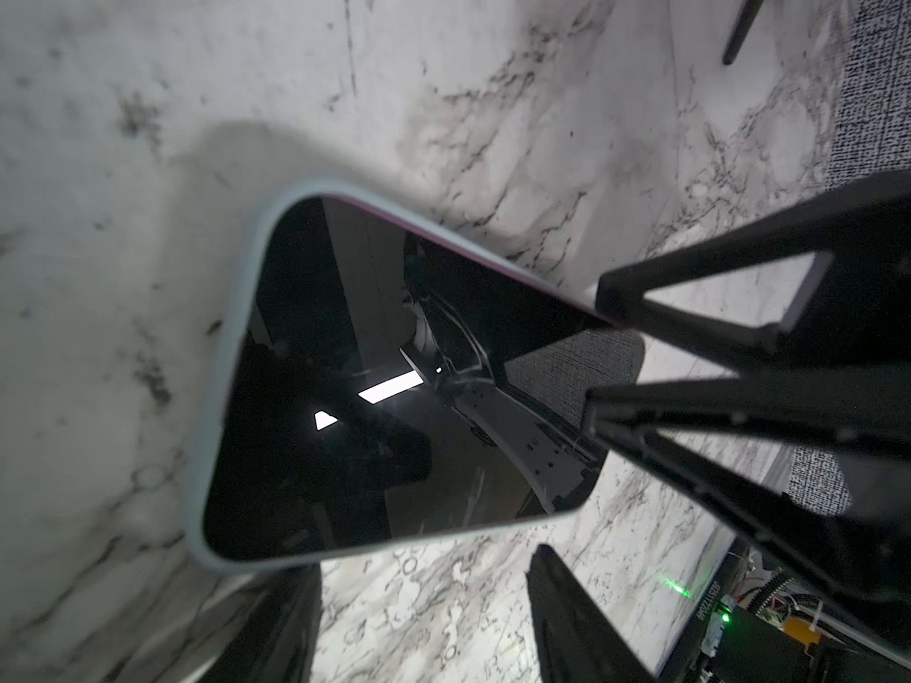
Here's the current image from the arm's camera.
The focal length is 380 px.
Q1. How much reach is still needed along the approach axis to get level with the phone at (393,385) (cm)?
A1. 1.5

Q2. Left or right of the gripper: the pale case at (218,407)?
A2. left

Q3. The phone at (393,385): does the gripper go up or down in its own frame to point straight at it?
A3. up

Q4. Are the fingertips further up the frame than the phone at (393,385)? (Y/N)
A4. N

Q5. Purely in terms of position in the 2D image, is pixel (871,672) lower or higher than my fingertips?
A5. lower

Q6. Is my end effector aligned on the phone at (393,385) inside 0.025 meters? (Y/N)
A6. N

